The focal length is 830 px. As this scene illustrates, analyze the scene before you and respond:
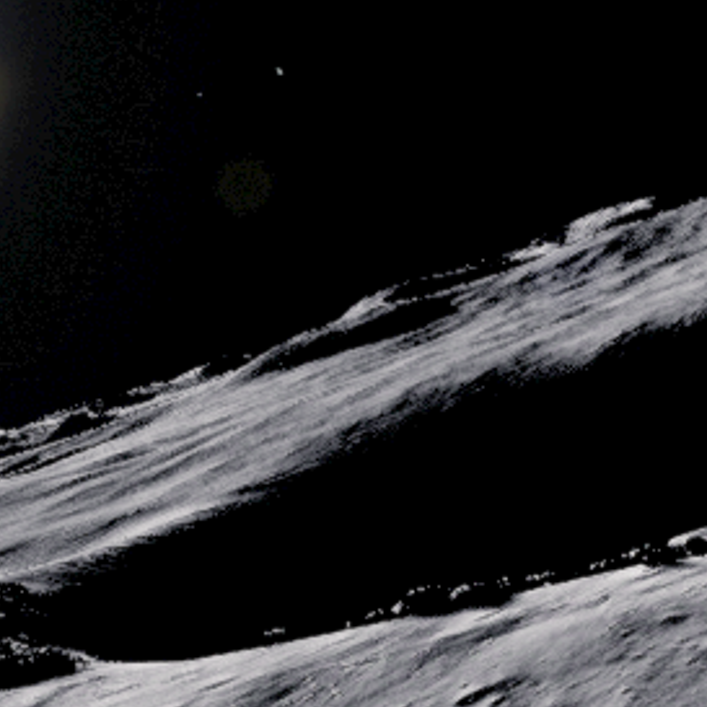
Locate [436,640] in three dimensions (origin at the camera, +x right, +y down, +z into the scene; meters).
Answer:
(1.89, 6.09, 19.46)

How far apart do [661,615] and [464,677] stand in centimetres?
393

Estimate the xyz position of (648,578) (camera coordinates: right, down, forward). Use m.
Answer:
(6.65, 4.82, 19.32)

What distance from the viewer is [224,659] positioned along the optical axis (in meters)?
24.3

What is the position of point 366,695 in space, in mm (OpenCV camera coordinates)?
(318, 6518, 17688)

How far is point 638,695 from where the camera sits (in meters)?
14.1

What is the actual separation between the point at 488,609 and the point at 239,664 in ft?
22.4

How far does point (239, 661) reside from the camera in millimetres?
23594

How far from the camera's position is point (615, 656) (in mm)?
15569

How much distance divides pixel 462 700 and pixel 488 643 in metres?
2.18

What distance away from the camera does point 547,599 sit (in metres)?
20.2

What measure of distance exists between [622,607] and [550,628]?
152 centimetres

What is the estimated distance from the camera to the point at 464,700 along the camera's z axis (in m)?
16.0

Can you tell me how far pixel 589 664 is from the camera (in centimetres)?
1563

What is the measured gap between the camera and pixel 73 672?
32857 millimetres

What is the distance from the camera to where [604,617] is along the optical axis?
17257 millimetres
